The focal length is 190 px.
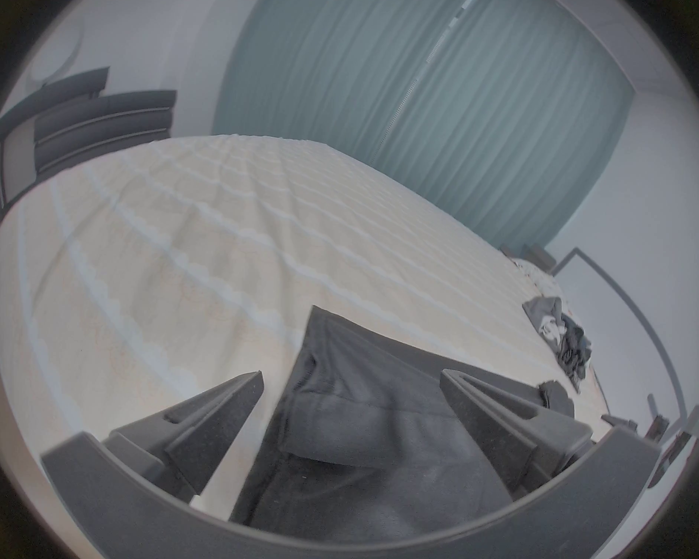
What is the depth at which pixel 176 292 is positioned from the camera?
4.97 inches

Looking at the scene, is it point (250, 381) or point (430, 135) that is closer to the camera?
point (250, 381)

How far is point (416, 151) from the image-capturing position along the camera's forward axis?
119.4cm

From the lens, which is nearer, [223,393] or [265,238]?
[223,393]

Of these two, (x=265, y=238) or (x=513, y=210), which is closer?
(x=265, y=238)

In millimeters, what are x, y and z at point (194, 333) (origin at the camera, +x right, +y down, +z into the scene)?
(-113, 39, 115)

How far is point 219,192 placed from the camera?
9.65 inches

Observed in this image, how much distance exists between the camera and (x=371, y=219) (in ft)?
1.35

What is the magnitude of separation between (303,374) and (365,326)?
0.08 m

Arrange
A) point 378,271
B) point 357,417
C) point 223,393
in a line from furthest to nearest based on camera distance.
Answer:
1. point 378,271
2. point 357,417
3. point 223,393

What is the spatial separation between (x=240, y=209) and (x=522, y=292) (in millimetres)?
1005

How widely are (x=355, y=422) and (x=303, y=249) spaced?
7.51 inches

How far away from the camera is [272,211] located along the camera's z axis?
26.3 cm

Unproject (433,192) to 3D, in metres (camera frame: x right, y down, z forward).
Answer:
(0.637, -0.662, 1.318)

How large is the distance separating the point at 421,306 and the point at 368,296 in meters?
0.09

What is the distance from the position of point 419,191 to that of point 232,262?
149.5 centimetres

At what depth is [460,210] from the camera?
1.33m

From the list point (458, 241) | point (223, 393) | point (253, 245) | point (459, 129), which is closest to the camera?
point (223, 393)

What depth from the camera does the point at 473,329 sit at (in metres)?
0.28

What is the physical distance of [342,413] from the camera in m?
0.12

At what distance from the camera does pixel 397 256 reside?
1.113 ft

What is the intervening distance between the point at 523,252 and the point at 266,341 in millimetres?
2029

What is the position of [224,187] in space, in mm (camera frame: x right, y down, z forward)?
(-202, -149, 260)
